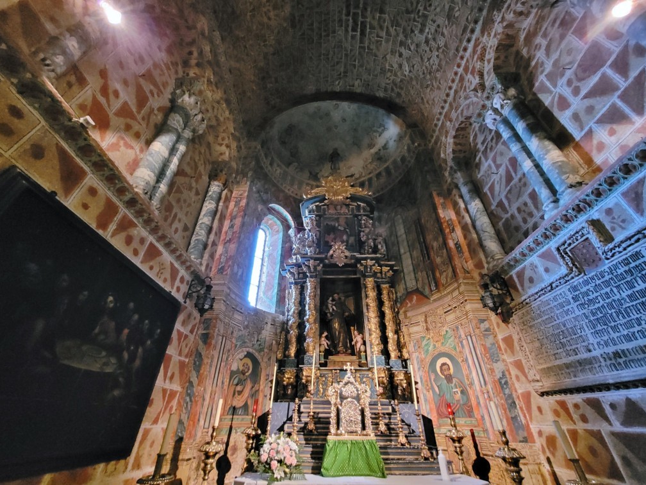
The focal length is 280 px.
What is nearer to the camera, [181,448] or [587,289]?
[587,289]

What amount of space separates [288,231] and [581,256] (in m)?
9.90

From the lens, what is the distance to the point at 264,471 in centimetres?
370

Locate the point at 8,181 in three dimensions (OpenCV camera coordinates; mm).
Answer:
(-3112, -599, 2733)

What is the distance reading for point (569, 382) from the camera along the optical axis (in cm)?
482

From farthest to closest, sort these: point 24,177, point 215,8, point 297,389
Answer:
point 215,8 > point 297,389 > point 24,177

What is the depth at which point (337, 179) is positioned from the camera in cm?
1180

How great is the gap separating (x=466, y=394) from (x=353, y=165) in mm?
11163

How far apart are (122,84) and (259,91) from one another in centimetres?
721

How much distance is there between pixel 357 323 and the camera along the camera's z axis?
27.2 ft

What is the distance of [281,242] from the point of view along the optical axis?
12.1 m

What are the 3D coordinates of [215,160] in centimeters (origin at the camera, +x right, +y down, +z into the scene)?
(-348, -266, 892)

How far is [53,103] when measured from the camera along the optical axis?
3184 millimetres

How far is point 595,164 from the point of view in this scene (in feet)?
16.2

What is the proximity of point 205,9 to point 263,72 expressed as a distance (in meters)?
3.33

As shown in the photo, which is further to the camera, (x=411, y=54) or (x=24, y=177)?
(x=411, y=54)

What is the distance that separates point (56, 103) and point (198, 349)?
17.2ft

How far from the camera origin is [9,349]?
261 centimetres

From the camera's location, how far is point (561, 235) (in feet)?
16.3

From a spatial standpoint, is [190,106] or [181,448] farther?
[190,106]

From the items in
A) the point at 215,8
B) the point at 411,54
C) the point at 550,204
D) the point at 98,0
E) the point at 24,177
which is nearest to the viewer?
the point at 24,177

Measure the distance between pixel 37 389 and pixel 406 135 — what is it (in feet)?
42.2

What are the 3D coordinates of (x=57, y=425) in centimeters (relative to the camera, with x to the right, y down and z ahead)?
(-292, 201, 305)
